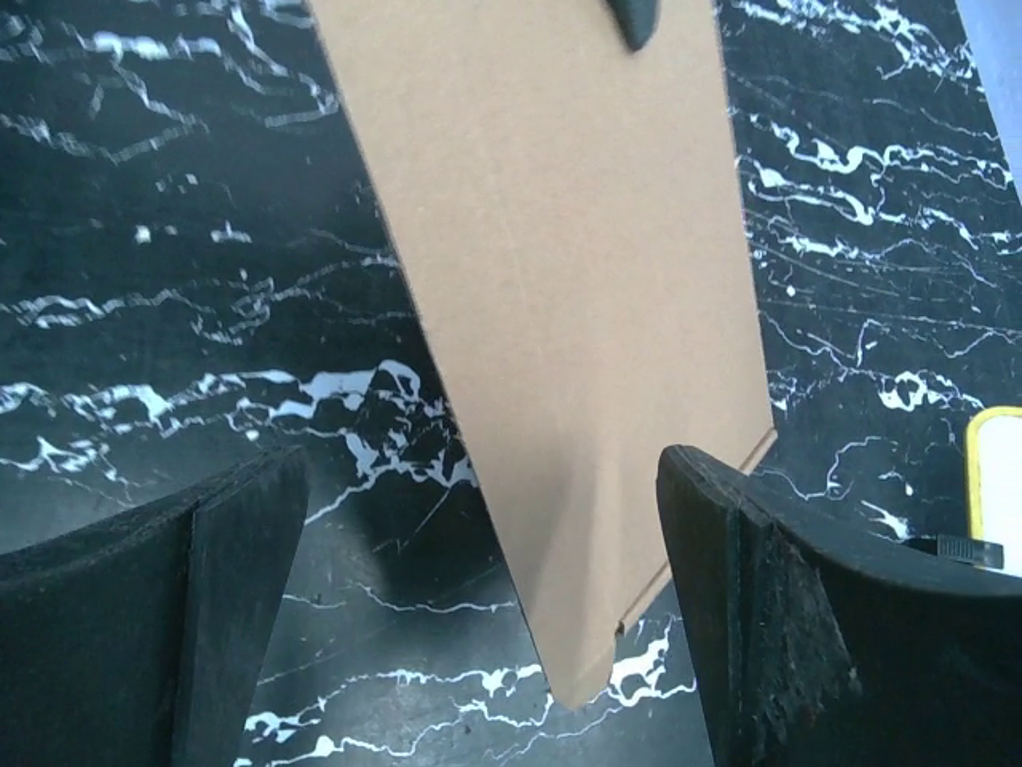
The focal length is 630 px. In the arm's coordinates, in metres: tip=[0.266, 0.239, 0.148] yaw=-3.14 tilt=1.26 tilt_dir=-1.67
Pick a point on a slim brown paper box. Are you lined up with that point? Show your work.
Slim brown paper box: pixel (551, 168)
Spot straight below the gripper: (474, 462)
Offset right in the picture ≈ 0.012 m
Offset up in the picture ≈ 0.072 m
Picture right, in the arm's axes = (cos(yaw), sin(yaw)) = (cos(-3.14), sin(-3.14)) = (-1.000, -0.002)
Picture up, in the arm's axes = (-sin(yaw), cos(yaw)) = (0.002, -1.000)
Move = offset right × picture right + offset up × picture up = 0.012 × (-1.000, -0.002) + 0.072 × (0.002, -1.000) = (-0.012, -0.072) m
Goal = tip + move = (0.266, 0.239) + (-0.012, -0.072) = (0.254, 0.167) m
Distance to move = √((-0.012)² + (-0.072)²) = 0.073 m
Lined up (within 0.02 m)? 0.073 ≥ 0.02, so no
